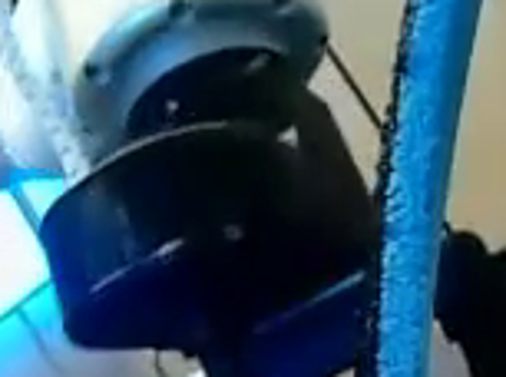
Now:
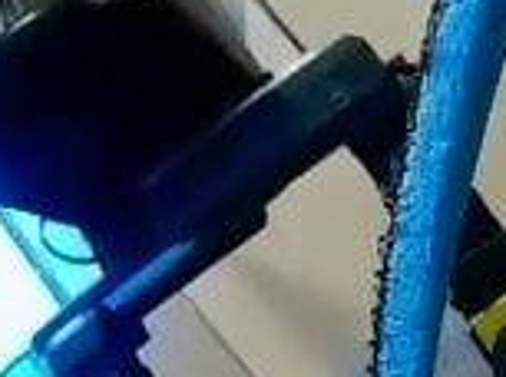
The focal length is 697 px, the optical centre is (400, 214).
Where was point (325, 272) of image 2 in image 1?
hidden
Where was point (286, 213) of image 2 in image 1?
hidden
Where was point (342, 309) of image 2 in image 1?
hidden
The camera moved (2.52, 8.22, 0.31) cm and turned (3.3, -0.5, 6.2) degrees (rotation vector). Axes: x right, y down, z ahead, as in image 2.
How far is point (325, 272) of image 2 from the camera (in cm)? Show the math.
Match in image 1: hidden, so can't triangulate
Depth ≈ 171.0 cm
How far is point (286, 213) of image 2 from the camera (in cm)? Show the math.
Match in image 1: hidden, so can't triangulate
Depth ≈ 169.6 cm
